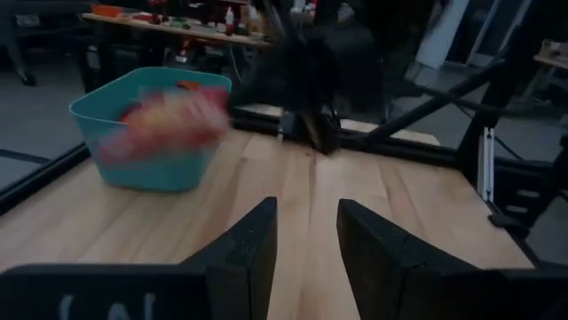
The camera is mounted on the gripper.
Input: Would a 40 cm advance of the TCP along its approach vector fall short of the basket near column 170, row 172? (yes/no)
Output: no
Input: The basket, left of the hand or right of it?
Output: left
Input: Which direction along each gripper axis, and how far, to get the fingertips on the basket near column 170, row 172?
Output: left by 17.8 cm, down by 10.0 cm and forward by 28.8 cm
